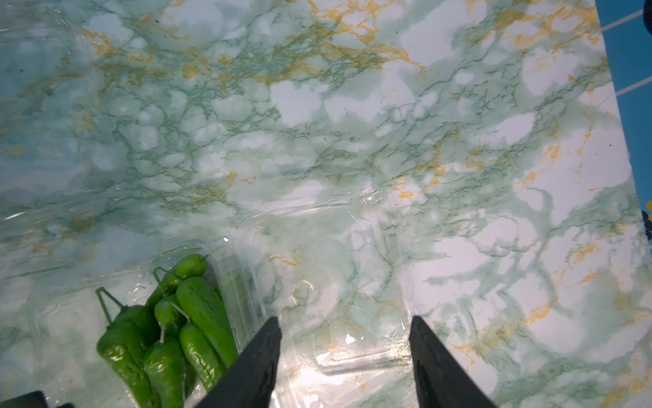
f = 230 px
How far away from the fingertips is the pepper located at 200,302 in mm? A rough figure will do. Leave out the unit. 133
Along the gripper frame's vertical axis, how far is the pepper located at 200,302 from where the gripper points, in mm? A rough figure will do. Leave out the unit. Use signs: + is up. -55
